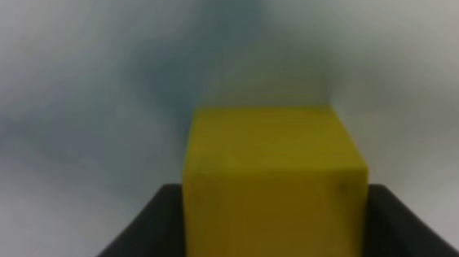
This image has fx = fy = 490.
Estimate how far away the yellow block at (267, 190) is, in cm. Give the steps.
Actual size ≈ 4.1 cm
Endpoints: (183, 190), (366, 190)
Size in the image = 366 − 183 = 183 px
Depth = focal length × actual size / size in the image = 490 × 4.1 / 183 = 11.0 cm
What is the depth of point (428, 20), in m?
0.147
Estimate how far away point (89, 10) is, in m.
0.144
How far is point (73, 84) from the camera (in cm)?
15.0
